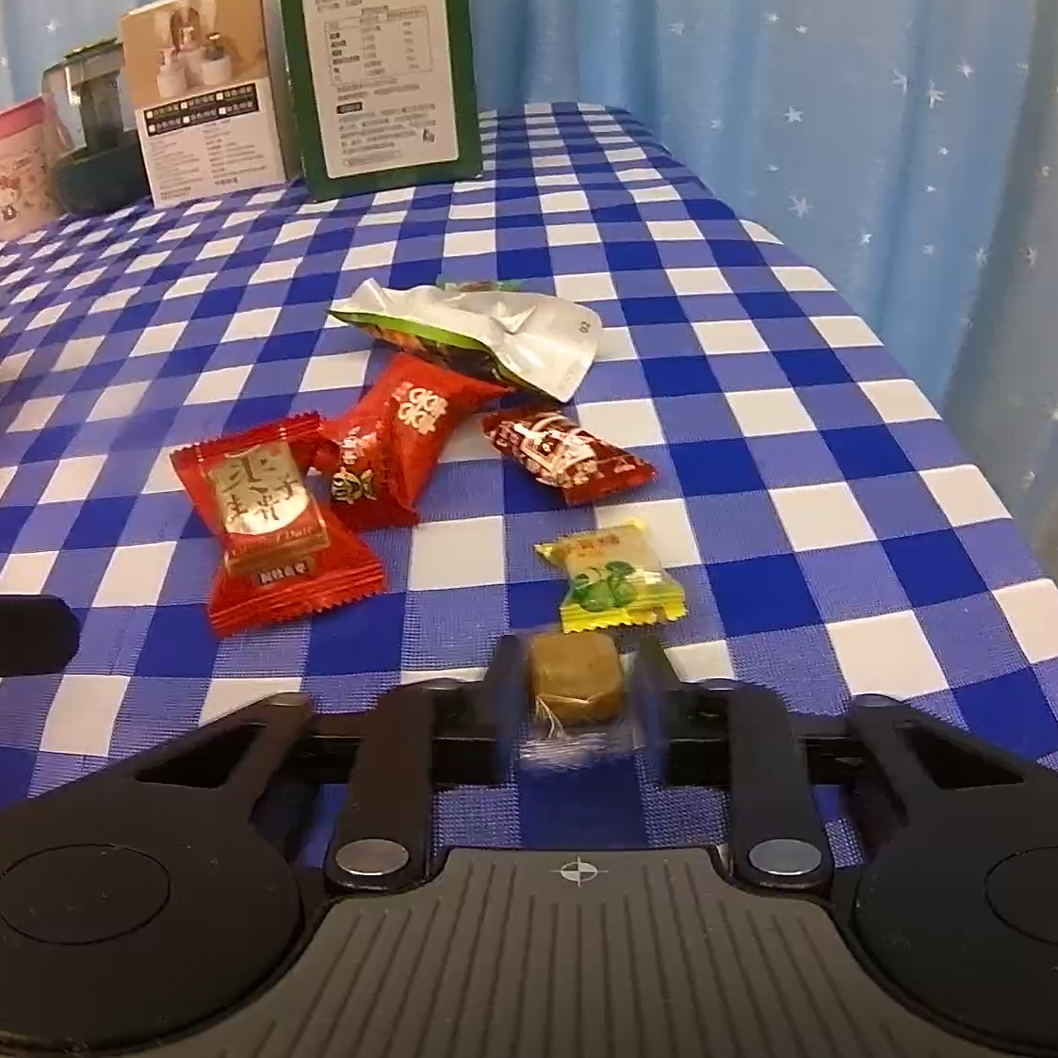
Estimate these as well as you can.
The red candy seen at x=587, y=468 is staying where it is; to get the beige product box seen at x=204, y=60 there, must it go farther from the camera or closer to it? Closer.
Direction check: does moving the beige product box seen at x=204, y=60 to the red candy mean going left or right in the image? Right.
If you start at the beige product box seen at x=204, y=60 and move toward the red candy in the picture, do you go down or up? Down.
